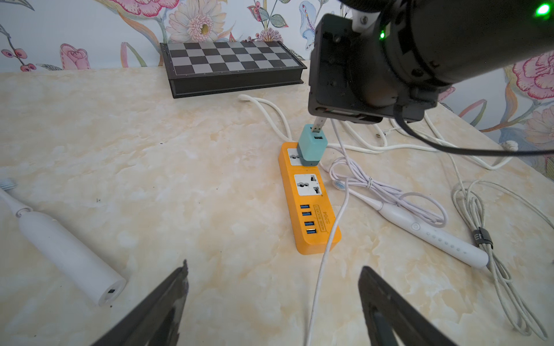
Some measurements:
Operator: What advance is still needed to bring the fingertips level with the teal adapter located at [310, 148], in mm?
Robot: 186 millimetres.
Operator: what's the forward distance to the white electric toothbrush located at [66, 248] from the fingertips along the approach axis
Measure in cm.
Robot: 7 centimetres.
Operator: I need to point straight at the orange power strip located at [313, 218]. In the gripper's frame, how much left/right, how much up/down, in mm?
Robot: Right: 48 millimetres, down: 71 millimetres.
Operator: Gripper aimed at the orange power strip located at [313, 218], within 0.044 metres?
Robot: No.
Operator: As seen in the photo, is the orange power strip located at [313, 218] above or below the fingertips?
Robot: Above.
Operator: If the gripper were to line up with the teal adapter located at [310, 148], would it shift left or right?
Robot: Right.
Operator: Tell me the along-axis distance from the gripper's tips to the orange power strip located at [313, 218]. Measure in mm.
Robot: 124 millimetres.
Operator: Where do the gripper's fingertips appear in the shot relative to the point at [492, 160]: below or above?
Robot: Below.
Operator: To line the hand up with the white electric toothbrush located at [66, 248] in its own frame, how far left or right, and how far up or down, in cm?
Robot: Left: 20 centimetres, down: 6 centimetres.
